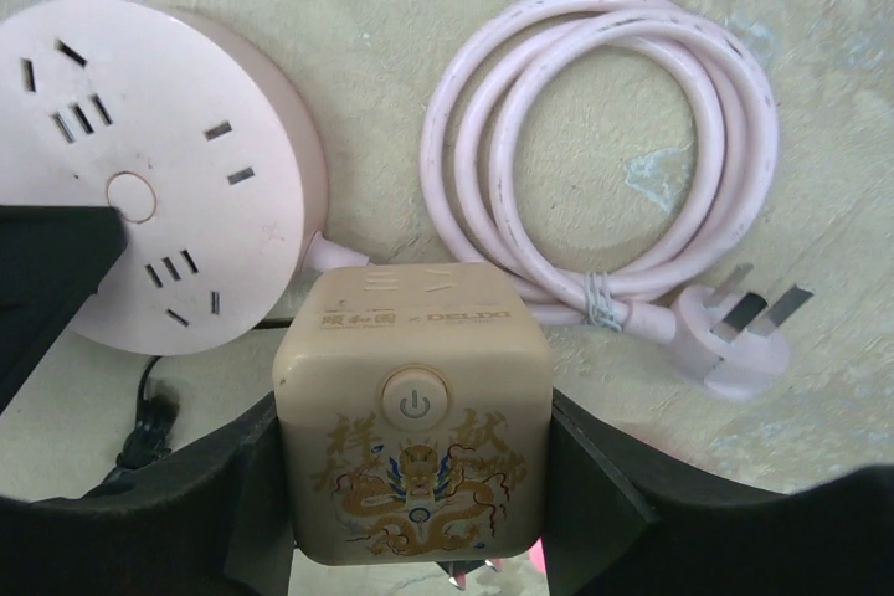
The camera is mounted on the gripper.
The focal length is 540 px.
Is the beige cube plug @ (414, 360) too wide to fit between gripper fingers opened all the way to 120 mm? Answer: no
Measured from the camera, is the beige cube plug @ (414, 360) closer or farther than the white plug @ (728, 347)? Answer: closer
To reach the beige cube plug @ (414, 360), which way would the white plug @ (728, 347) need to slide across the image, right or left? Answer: left
